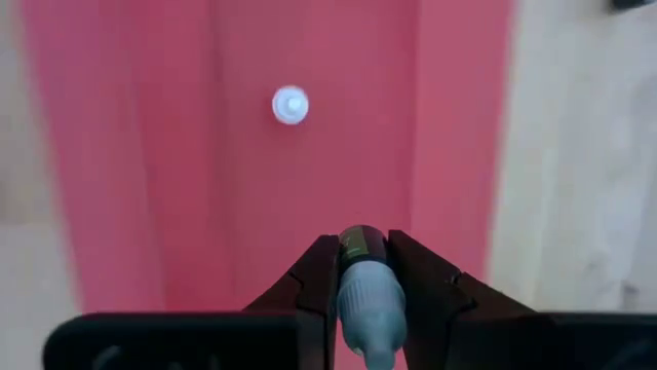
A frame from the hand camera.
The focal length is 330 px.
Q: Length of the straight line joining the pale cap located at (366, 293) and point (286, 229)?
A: ~14 centimetres
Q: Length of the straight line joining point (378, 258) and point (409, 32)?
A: ~16 centimetres
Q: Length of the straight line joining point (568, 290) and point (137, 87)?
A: ~34 centimetres
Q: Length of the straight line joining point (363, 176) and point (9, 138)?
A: ~19 centimetres
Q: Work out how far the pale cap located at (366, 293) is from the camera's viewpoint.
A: Close to 7 centimetres.
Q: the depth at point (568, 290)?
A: Approximately 27 centimetres.
